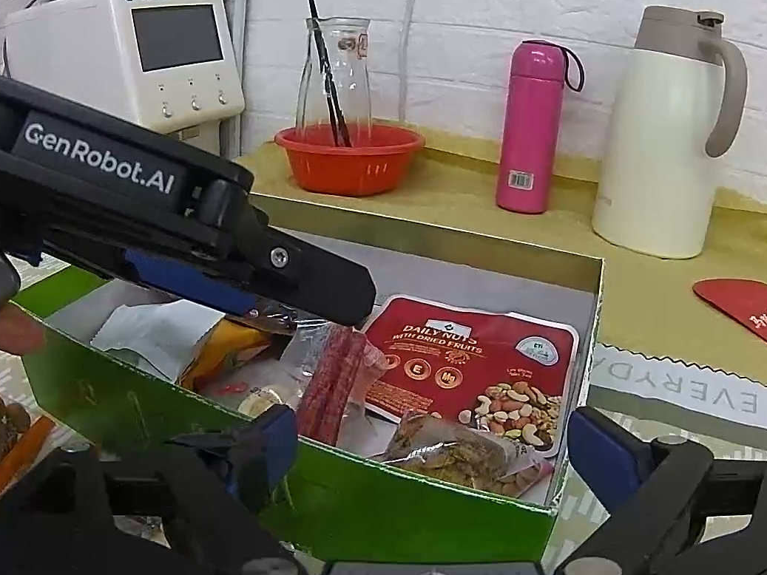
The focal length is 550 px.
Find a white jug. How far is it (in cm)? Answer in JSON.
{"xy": [677, 111], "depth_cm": 48.8}
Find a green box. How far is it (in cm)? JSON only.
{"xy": [348, 508], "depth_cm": 17.3}
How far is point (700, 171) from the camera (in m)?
0.502
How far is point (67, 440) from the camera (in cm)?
23.3
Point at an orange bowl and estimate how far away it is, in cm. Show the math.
Pixel: (323, 168)
Edge pixels: (289, 160), (410, 160)
Size in the image = 410 - 289 = 121 px
Real size ≈ 14.3 cm
Distance = focal length * real size / size in the image = 550 * 14.3 / 121 = 65.0 cm
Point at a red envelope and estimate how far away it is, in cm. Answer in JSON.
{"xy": [755, 304], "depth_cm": 43.5}
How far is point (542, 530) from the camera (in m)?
0.149
